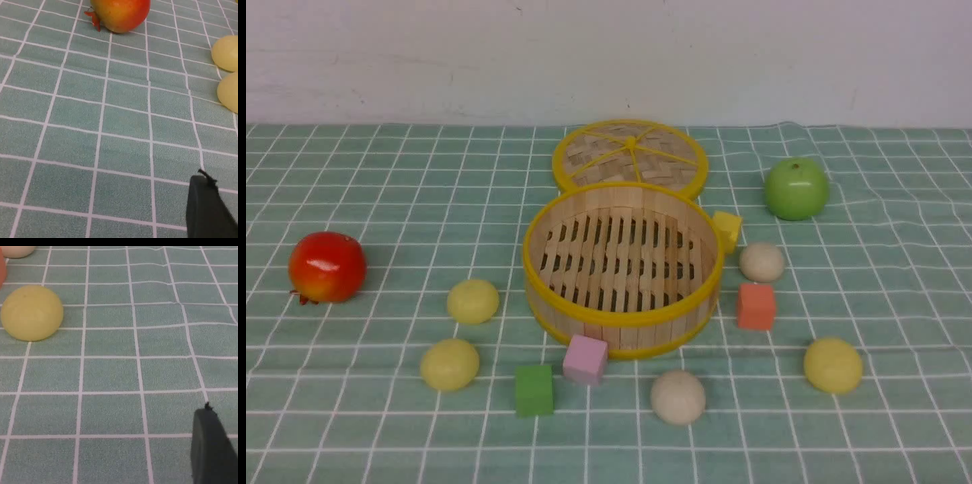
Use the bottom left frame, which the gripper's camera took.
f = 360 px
Prompt: Check whether the width of the yellow bun at pixel [31, 312] is under 24mm. (Y/N)
Response: N

Prompt: How far is the yellow bun at pixel [31, 312] from me, looking through this camera? Answer in a sentence.
Response: The distance from the camera to the yellow bun at pixel [31, 312] is 303mm.

